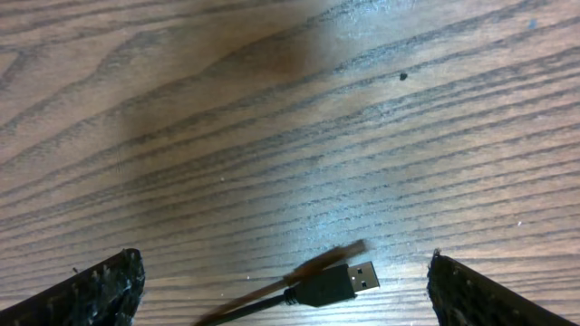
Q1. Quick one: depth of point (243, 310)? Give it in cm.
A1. 16.4 cm

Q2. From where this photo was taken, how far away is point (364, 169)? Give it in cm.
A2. 13.0 cm

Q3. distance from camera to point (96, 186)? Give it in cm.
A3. 13.7 cm

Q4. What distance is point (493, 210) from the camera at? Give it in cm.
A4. 13.6 cm

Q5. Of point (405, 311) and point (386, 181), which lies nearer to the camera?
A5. Point (386, 181)

